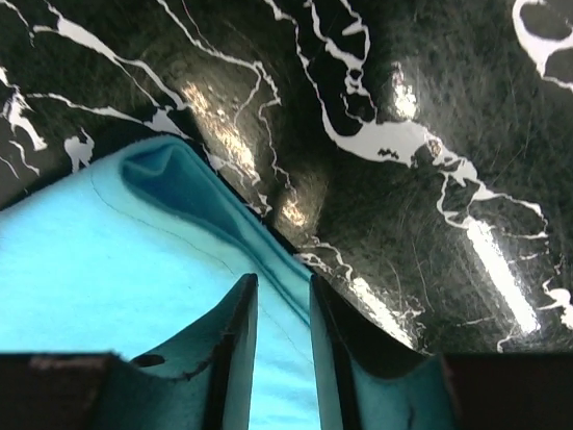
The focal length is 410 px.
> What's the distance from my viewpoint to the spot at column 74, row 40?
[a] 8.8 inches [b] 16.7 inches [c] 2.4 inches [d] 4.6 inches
d
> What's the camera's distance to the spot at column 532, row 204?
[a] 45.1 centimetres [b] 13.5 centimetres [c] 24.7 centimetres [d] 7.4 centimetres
b
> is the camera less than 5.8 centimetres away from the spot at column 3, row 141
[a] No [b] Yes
a
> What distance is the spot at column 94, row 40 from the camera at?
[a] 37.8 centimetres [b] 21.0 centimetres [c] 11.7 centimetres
c
